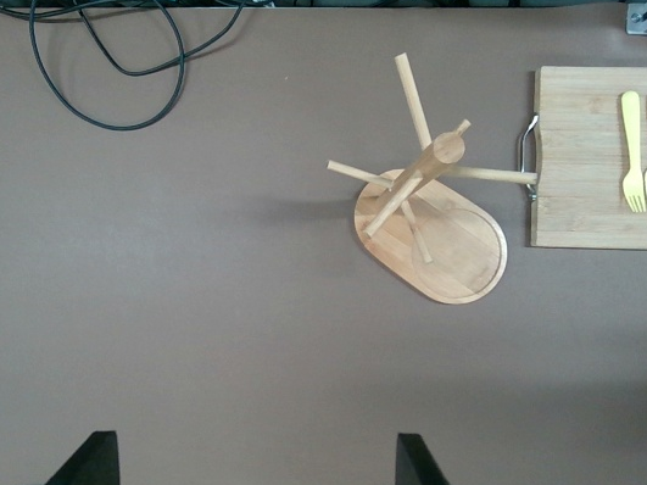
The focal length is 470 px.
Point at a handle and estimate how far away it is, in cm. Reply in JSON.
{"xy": [630, 100], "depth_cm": 61.3}
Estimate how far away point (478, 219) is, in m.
0.633
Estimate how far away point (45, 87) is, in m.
0.659
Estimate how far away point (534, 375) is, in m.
0.641
